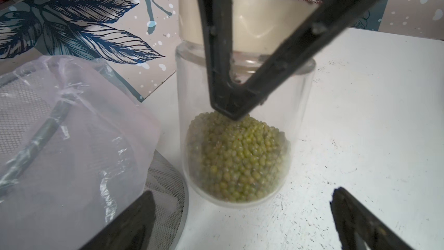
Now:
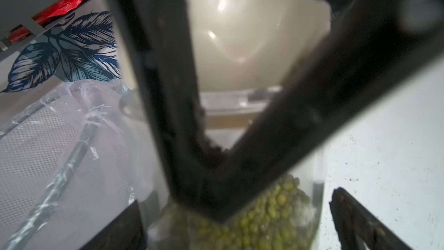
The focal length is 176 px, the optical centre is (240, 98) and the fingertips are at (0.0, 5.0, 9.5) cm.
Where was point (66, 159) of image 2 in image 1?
[32, 136]
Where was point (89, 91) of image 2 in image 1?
[67, 67]
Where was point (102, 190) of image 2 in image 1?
[71, 171]
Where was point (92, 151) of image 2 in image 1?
[63, 130]
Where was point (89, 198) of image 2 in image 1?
[55, 179]
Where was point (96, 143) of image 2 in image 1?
[68, 122]
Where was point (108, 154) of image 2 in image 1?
[80, 135]
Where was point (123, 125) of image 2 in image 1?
[101, 106]
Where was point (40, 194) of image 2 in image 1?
out of view
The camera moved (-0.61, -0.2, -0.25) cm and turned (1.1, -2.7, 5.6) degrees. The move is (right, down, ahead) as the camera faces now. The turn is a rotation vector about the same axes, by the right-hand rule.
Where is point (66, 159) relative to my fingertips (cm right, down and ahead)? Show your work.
Same point in image 1: (32, 136)
Lens distortion: small
With the camera's turn undone = (32, 136) rotated by (-1.1, 2.7, -5.6) degrees = (54, 156)
Disparity in x = 54 - 66 = -12 px
Pixels from centre = 54 - 240 = -186 px
Depth = (focal length * move right - pixels from centre * move ahead) / disparity = (176 * (-0.61) - (-186) * (-0.25)) / (-12) = (-107.36 - 46.5) / (-12) = -153.86 / (-12) = 12.8 cm
Right of the camera ~ -12.7 cm
Down from the camera ~ 4.2 cm
From the fingertips = (right, down, depth) - fingertips = (-12.7, 4.2, 12.8) - (0.0, 5.0, 9.5) = (-12.7, -0.8, 3.3) cm
Would closing now pinch that exact spot? no
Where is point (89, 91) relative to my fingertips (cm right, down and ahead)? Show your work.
Same point in image 1: (67, 67)
Lens distortion: small
With the camera's turn undone = (67, 67) rotated by (-1.1, 2.7, -5.6) degrees = (81, 88)
Disparity in x = 81 - 89 = -8 px, too small to triangulate
Depth ~ 20.2 cm
Right of the camera = (x - centre x) * depth / focal length = (89 - 240) * 20.2 / 176 = -17.3 cm
Down from the camera = (y - centre y) * depth / focal length = (91 - 98) * 20.2 / 176 = -0.8 cm
From the fingertips = (right, down, depth) - fingertips = (-17.3, -0.8, 20.2) - (0.0, 5.0, 9.5) = (-17.3, -5.8, 10.7) cm
Would closing now pinch that exact spot? no
